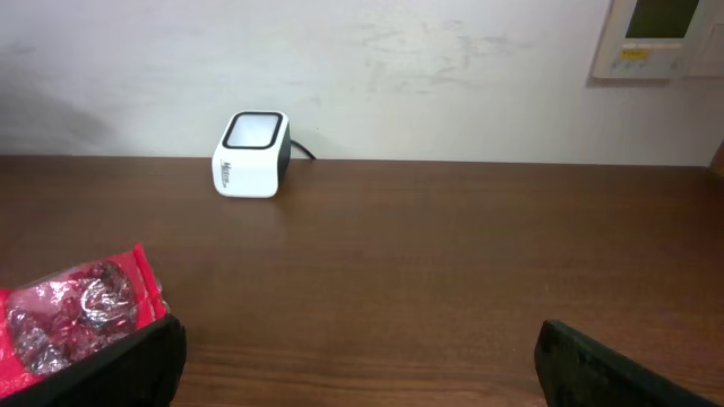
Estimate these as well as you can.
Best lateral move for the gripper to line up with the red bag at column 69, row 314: left.
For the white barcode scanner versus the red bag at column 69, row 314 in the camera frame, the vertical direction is up.
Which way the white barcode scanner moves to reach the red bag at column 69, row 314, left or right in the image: left.
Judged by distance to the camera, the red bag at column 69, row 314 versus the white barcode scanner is closer.
